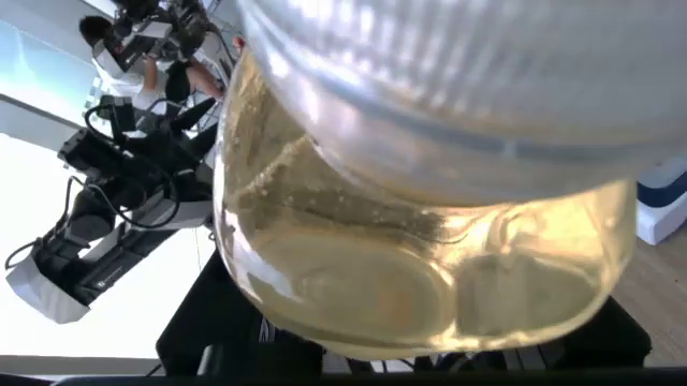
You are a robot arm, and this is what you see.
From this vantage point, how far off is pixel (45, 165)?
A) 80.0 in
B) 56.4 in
A

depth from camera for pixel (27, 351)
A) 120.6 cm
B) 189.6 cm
A

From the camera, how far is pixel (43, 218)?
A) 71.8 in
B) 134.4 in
A

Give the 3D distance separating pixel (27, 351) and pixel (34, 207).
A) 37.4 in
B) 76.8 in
A

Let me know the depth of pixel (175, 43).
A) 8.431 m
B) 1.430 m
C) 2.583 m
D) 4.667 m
B

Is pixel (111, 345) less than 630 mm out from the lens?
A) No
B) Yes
A

